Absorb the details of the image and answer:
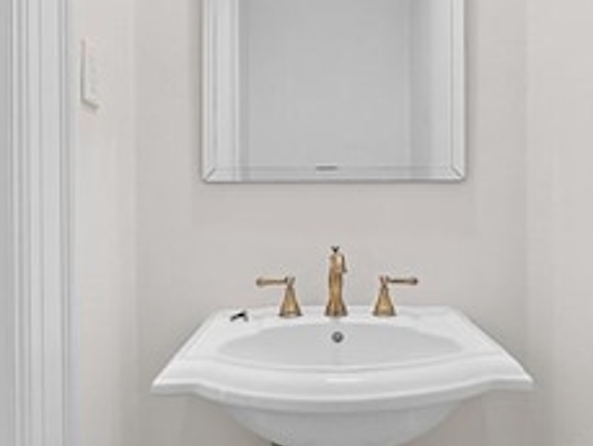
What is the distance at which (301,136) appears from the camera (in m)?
1.62

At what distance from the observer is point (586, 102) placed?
4.13 ft

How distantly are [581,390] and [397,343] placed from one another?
0.35m

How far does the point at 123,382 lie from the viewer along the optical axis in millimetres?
1494

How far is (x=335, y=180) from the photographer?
5.29 feet

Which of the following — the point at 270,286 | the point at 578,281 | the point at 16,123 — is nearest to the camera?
the point at 16,123

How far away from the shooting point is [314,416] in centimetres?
112

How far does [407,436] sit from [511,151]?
706 mm

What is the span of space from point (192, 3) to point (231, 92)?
0.70ft

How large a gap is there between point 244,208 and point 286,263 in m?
0.15

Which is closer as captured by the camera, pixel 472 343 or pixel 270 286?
pixel 472 343

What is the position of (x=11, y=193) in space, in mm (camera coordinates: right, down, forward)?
(-374, -41, 976)

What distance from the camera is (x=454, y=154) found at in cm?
158

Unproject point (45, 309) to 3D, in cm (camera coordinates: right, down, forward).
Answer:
(-35, 12, 104)

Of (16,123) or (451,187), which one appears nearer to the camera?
(16,123)

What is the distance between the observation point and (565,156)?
1361mm

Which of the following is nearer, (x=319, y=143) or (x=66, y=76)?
(x=66, y=76)

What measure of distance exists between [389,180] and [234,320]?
45 centimetres

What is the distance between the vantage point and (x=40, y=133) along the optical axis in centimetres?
101

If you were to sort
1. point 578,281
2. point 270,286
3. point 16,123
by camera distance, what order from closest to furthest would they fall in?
point 16,123 < point 578,281 < point 270,286

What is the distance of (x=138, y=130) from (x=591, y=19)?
93 cm

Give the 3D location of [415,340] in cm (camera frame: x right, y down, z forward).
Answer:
(24, 23, 145)

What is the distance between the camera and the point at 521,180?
159 centimetres
